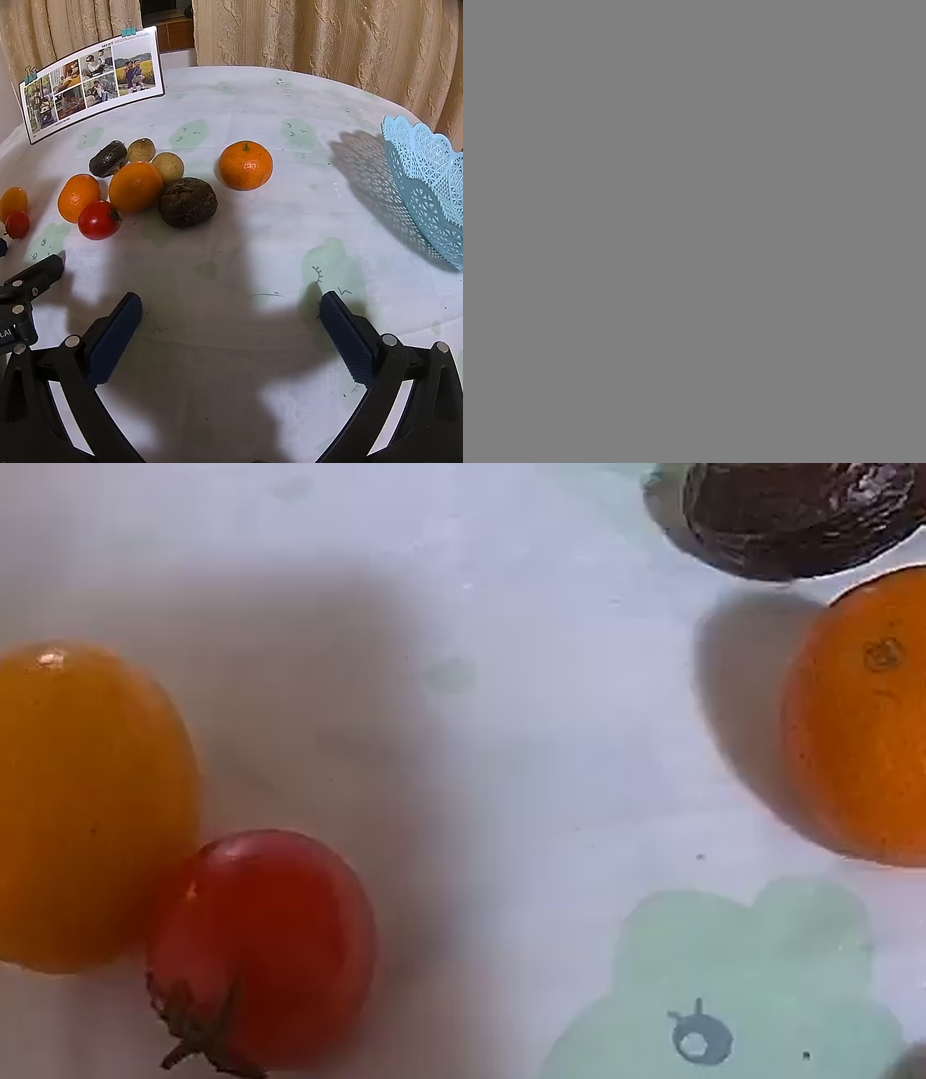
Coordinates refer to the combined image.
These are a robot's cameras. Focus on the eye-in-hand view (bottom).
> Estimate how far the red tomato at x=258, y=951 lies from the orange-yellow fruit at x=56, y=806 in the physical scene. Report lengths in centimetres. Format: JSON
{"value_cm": 2.9}
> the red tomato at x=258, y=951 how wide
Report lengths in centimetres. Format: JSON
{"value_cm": 2.6}
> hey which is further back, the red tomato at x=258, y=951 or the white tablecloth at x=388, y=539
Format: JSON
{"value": "white tablecloth"}
